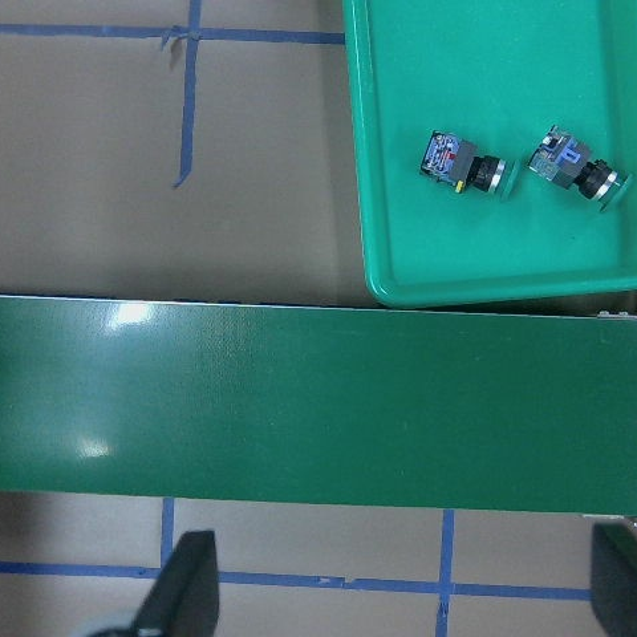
Operator: How far is it, along the gripper's heading, from the fingertips to the green tray at [510, 259]? A rough figure will do. Tell me briefly.
Robot: Roughly 38 cm ahead of the tips.
Operator: Work out how far left or right the green tray at [510, 259] is from the claw. A rough figure will do. Tell me briefly.
Robot: Maybe 12 cm to the right.
Operator: As seen by the hand camera, should the hand move up or down to line up on the green tray at [510, 259]? Tell me briefly.
Robot: Up, in its own frame.
